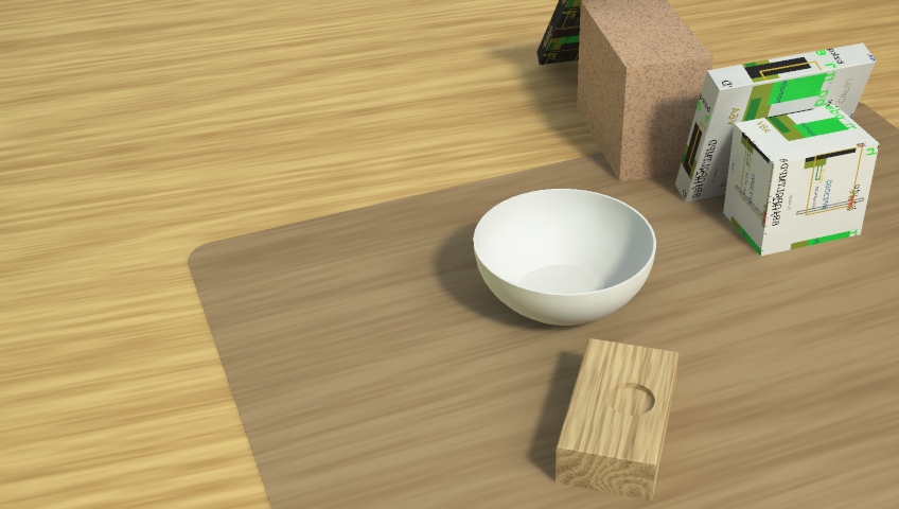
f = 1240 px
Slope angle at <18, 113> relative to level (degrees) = 0
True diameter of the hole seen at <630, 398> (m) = 0.020
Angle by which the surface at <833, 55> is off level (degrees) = 15
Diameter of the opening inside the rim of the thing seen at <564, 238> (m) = 0.084
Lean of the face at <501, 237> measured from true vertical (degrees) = 27
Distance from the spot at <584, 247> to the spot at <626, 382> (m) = 0.114
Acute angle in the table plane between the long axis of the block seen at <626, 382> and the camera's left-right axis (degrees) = 74
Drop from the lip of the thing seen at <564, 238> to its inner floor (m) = 0.033
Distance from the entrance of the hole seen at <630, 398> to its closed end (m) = 0.003
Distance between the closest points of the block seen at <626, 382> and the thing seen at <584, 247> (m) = 0.015
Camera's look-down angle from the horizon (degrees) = 36
